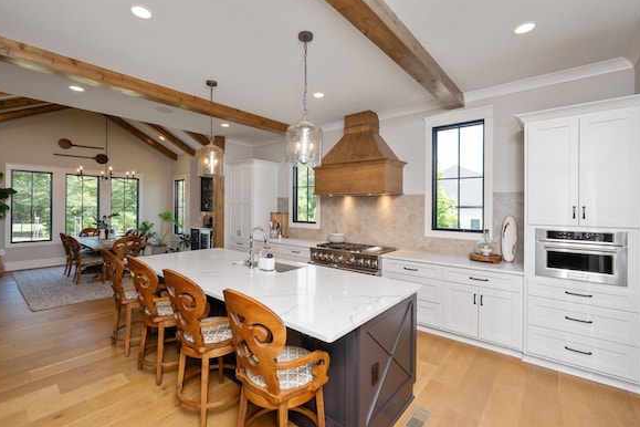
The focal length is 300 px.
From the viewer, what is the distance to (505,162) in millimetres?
3420

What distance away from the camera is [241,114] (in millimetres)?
4299

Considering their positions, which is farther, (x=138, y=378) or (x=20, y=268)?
(x=20, y=268)

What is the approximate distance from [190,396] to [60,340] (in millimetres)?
1975

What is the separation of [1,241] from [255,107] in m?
6.59

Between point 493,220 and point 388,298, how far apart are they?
7.34 feet

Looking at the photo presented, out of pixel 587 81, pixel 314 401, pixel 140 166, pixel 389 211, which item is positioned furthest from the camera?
pixel 140 166

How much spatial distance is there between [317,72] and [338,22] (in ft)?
2.84

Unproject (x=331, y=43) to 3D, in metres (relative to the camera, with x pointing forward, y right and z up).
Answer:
(2.46, 0.09, 1.43)

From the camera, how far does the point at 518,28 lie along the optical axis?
2290 mm

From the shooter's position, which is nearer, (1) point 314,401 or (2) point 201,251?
(1) point 314,401

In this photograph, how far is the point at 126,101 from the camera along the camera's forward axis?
3.89 meters

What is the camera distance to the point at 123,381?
2422 millimetres

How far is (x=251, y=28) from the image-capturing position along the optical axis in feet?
7.32

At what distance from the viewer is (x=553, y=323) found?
9.11 feet

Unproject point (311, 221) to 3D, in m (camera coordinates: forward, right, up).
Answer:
(5.34, -0.17, -0.14)

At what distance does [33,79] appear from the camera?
10.2ft

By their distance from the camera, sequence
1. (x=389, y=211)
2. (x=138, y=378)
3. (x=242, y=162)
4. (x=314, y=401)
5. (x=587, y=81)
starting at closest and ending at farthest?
1. (x=314, y=401)
2. (x=138, y=378)
3. (x=587, y=81)
4. (x=389, y=211)
5. (x=242, y=162)

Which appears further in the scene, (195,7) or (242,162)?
(242,162)

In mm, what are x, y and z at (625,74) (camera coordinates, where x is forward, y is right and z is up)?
(2815, 2790, 1280)

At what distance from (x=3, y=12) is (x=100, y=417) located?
2.96 meters

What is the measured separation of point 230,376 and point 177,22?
287 cm

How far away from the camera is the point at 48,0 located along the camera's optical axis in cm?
190
